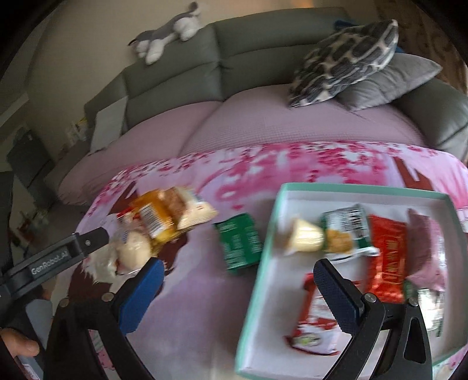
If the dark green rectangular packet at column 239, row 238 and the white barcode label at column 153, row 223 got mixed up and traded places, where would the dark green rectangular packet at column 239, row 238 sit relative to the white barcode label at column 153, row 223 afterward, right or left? left
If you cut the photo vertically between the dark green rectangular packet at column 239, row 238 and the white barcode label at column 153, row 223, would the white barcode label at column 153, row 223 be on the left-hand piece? yes
